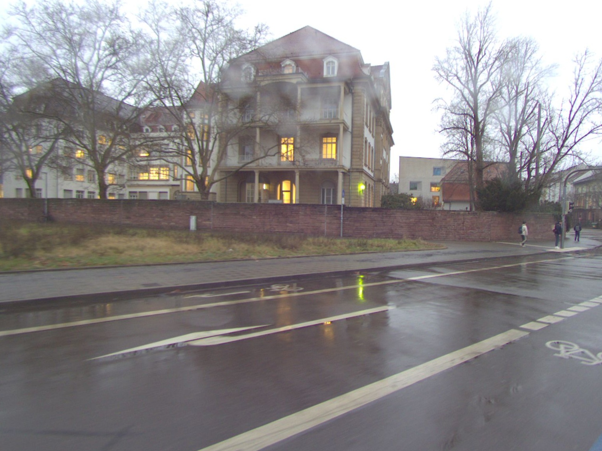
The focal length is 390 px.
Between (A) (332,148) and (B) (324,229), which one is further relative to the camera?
(A) (332,148)

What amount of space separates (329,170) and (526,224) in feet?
67.3

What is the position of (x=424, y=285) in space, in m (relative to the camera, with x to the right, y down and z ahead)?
(3.09, 1.43, 9.69)

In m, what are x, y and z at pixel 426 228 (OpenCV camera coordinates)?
(9.32, 0.22, 28.72)

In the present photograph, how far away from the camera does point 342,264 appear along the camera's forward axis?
503 inches

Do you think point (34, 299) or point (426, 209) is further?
point (426, 209)

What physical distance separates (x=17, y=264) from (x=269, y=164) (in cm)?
3192

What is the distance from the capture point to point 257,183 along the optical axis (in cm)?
4092

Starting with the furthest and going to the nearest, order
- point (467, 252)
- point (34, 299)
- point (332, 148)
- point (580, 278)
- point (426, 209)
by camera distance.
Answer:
point (332, 148) > point (426, 209) > point (467, 252) > point (580, 278) > point (34, 299)

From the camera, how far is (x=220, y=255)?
1314 cm

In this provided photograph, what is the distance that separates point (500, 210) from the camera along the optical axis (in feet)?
99.0

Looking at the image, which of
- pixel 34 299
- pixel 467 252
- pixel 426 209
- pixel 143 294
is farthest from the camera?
pixel 426 209

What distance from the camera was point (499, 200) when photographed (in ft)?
98.7

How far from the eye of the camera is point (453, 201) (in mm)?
64960

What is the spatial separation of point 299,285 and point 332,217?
63.9 ft

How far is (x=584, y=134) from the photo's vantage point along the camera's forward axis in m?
30.2

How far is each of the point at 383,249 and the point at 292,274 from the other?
7.93 m

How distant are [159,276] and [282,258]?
5.03 m

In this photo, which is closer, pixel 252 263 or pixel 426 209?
pixel 252 263

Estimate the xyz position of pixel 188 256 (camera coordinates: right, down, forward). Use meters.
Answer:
(-3.49, 0.92, 12.32)

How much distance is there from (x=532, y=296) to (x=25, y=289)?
33.3 ft

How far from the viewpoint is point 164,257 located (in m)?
12.0

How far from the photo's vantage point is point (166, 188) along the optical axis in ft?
242
